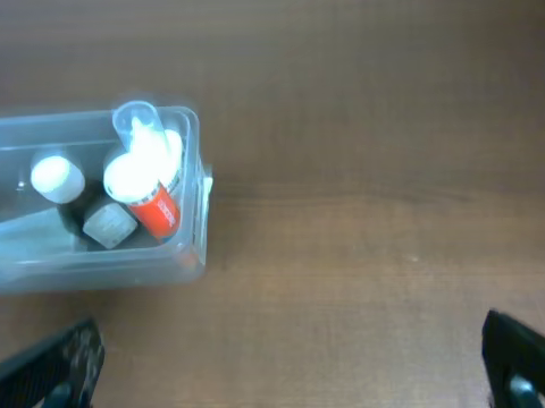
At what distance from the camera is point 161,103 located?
1.475ft

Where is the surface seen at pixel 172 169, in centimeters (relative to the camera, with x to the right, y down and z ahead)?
(-7.7, -2.7, 28.2)

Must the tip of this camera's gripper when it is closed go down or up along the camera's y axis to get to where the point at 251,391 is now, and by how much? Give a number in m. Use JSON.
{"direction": "down", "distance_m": 0.116}

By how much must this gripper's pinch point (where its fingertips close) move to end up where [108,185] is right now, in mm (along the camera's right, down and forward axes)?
(-102, -46, 132)

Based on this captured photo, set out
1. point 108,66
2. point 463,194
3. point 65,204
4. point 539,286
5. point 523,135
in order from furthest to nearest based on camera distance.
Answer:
point 108,66, point 523,135, point 463,194, point 539,286, point 65,204

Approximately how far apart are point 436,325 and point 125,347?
0.876 feet

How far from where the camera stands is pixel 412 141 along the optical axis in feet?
1.317

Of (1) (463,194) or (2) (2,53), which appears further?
(2) (2,53)

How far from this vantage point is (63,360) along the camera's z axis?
0.079 meters

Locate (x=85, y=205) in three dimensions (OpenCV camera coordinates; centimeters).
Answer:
(-14.6, 0.1, 29.0)

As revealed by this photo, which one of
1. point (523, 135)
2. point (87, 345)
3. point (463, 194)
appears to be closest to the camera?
point (87, 345)

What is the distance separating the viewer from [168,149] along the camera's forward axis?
279 mm

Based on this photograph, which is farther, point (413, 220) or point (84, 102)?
point (84, 102)

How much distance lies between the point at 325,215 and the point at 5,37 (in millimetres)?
531

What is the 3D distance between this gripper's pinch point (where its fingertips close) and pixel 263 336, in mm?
234

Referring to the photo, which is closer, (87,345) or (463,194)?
(87,345)

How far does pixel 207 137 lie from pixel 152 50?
17.7cm

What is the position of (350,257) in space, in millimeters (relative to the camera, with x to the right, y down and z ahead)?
(73, 50, 343)

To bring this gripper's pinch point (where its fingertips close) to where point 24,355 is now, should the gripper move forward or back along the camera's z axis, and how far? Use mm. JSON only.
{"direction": "back", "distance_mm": 23}

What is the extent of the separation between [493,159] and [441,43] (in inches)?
7.24

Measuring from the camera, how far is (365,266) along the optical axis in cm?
33.8

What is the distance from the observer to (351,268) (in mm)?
338

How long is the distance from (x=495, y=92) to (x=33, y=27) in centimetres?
63.5

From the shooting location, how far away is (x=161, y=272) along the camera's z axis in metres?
0.301

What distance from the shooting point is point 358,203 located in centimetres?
36.9

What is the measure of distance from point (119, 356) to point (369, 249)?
0.240 m

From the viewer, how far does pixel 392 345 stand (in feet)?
1.001
